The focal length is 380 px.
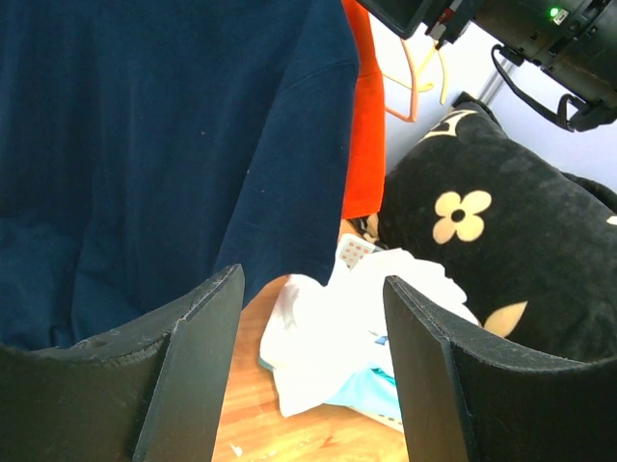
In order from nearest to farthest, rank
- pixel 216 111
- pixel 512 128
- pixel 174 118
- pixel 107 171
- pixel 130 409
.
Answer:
pixel 130 409, pixel 216 111, pixel 174 118, pixel 107 171, pixel 512 128

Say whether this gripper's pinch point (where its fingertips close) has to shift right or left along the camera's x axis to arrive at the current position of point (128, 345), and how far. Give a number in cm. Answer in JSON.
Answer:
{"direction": "left", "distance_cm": 3.5}

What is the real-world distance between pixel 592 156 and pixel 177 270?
2.588 ft

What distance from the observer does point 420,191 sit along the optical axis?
738 mm

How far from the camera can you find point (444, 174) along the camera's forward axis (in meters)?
0.72

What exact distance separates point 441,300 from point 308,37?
0.40 metres

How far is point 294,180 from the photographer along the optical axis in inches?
11.25

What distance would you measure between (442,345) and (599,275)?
0.58 m

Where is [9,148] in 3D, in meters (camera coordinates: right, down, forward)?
(-0.354, -0.100, 0.431)

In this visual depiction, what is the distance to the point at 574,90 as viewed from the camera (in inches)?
9.21

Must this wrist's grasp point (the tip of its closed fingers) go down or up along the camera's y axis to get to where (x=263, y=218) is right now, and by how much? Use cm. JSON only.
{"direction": "up", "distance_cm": 3.2}

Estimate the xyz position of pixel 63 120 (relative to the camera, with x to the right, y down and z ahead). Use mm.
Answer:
(-270, -122, 399)

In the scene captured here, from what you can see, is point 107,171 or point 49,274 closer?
point 107,171

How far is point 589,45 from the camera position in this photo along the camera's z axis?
8.26 inches

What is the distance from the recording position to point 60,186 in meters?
0.45

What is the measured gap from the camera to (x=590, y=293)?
52.1 cm

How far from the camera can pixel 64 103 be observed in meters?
0.39

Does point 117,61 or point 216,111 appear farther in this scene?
point 117,61

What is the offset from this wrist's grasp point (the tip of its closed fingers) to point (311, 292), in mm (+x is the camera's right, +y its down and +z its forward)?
(-3, 59, 357)

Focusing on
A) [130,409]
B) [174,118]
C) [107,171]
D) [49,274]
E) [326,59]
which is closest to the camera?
[130,409]

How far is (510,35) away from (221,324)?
238 mm

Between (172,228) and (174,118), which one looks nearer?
(174,118)

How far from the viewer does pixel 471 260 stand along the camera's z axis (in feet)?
2.09

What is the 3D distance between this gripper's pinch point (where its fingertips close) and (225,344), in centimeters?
4.3

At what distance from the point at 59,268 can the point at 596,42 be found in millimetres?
557

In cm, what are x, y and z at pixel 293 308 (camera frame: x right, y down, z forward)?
(-2.7, 9.6, 48.7)

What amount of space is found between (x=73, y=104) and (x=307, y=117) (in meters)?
0.28
